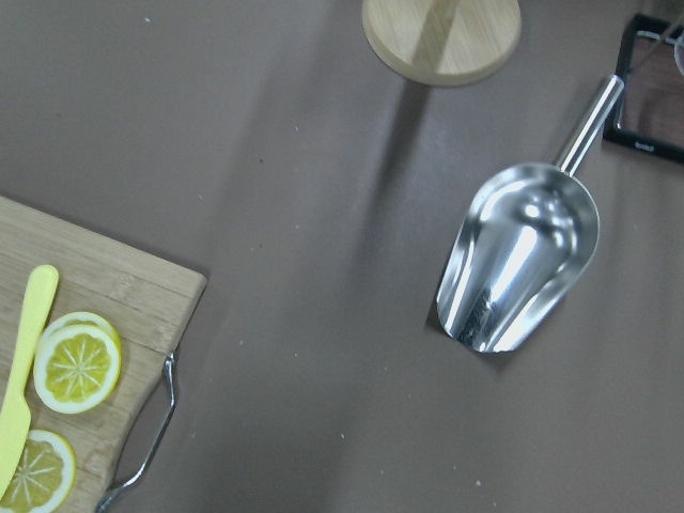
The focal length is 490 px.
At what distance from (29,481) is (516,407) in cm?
34.6

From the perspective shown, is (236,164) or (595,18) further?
(595,18)

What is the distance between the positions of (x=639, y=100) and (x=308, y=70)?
301 millimetres

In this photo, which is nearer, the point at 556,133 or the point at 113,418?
the point at 113,418

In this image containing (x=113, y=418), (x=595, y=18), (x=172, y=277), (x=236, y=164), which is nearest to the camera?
(x=113, y=418)

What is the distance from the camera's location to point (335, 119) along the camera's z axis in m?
0.438

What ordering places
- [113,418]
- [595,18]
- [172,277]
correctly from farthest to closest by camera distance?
[595,18] > [172,277] > [113,418]

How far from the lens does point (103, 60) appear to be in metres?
0.451

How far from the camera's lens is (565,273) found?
372mm

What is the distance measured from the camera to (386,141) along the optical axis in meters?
0.433

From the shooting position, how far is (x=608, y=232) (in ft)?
1.354

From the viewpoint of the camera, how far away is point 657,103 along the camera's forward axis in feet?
1.462

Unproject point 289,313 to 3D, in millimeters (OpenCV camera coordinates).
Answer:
(-42, 46, 387)

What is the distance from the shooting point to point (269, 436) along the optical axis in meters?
0.360

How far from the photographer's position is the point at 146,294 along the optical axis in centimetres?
37.2

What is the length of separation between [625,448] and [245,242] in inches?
12.95

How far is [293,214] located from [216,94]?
13.5 cm

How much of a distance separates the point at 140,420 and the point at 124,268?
11.3 centimetres

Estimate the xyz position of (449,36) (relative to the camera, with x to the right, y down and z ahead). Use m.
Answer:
(0.097, -0.200, 0.452)

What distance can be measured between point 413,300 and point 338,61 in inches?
9.12

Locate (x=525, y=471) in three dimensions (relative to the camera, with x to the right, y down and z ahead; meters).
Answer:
(0.132, 0.157, 0.358)

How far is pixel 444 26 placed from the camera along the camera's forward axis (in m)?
0.455

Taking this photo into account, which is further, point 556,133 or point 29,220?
point 556,133
